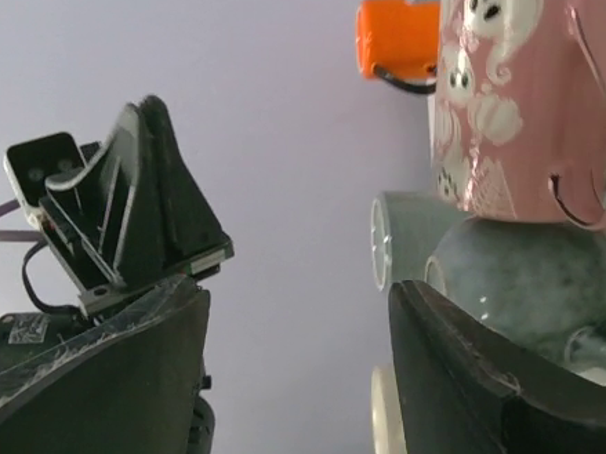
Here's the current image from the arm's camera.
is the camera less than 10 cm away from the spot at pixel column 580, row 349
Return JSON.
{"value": false}
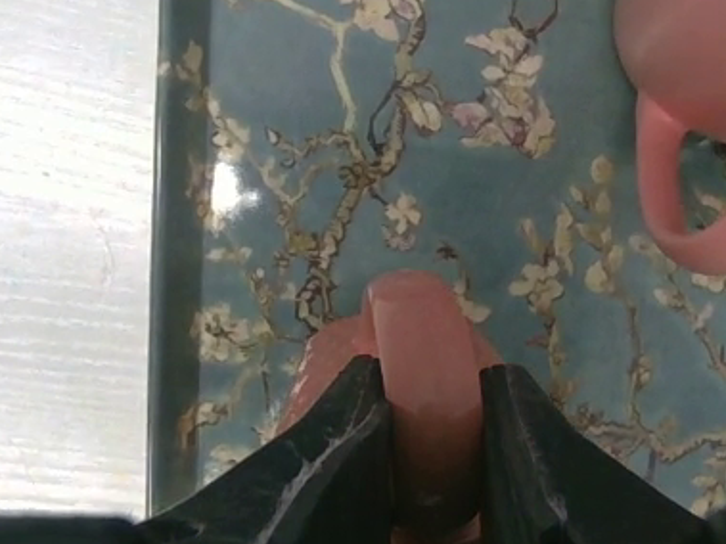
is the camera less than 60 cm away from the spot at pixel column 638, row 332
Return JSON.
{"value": true}
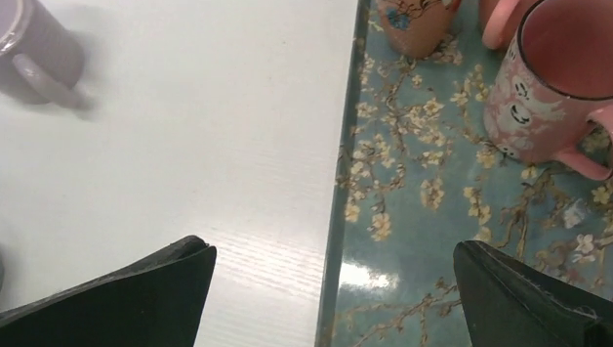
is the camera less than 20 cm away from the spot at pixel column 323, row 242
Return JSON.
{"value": false}
